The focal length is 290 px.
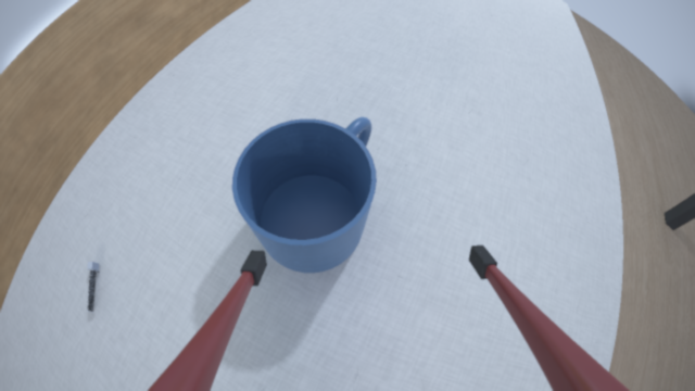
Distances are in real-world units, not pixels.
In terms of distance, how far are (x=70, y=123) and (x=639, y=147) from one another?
3080 millimetres

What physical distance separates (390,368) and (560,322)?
170mm

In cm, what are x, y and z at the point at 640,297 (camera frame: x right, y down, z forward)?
(162.3, 56.3, 95.8)

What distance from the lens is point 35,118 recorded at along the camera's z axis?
27.2 cm

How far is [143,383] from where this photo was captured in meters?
0.163

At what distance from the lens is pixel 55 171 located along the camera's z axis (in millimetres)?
349

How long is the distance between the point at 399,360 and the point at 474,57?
15.61 inches

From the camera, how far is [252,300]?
0.679 ft

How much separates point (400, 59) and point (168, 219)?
325mm

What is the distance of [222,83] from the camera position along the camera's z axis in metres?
0.311

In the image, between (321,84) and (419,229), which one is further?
(321,84)

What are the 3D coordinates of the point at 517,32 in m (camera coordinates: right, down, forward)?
(0.324, -0.312, 0.429)

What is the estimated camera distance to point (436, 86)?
0.325 metres

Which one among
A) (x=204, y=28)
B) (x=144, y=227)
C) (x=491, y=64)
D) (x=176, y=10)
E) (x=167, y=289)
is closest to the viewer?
(x=167, y=289)

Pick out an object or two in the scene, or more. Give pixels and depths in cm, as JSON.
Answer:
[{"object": "mug", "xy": [307, 190], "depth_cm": 24.8}, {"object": "bolt", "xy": [92, 284], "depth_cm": 18.8}]

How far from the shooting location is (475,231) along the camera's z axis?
0.797 ft

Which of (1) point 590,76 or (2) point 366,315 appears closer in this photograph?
(2) point 366,315

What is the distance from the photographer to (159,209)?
235mm
